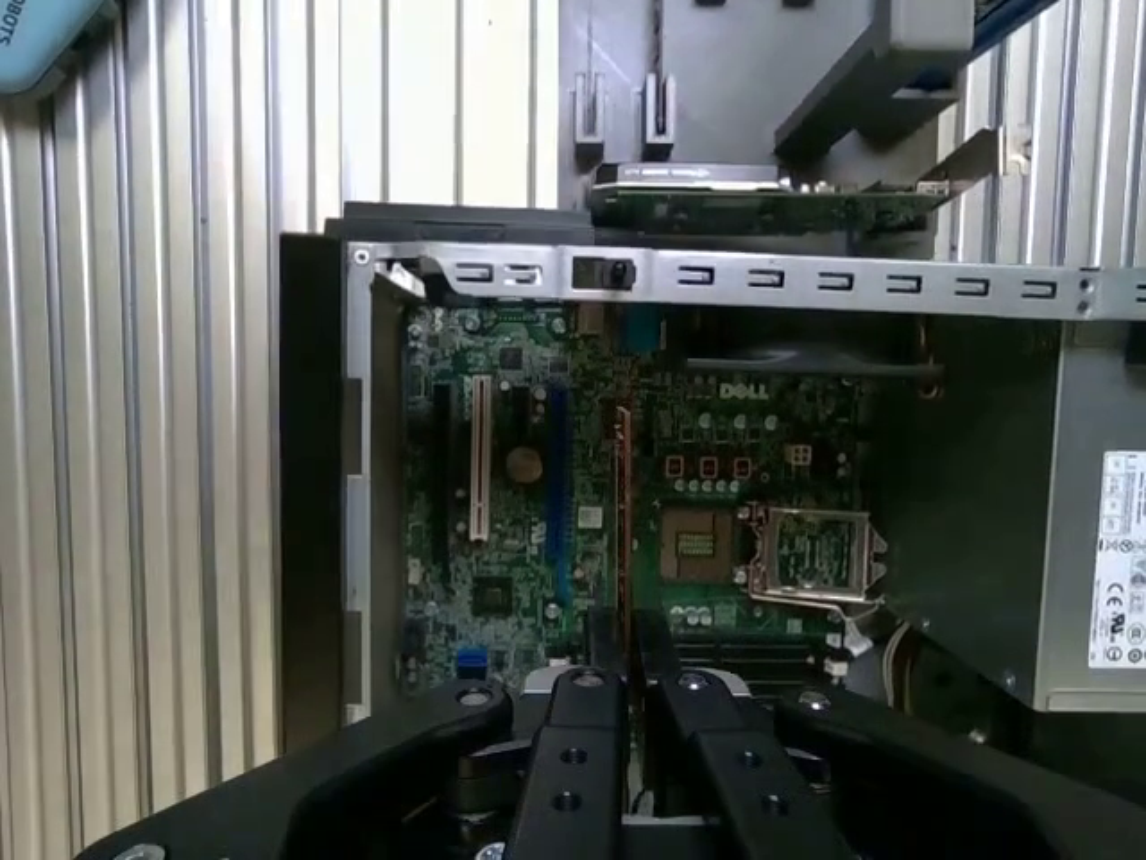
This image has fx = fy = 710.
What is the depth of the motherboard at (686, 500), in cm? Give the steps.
Physical size ≈ 24.9 cm
Opposite edges: (404, 496), (861, 504)
Size in the image = √((861 − 404)² + (504 − 496)²) = 457 px
Depth = focal length × physical size / size in the image = 710 × 24.9 / 457 = 38.7 cm
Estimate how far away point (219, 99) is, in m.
0.373
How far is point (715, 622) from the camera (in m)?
0.393
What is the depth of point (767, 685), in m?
0.389
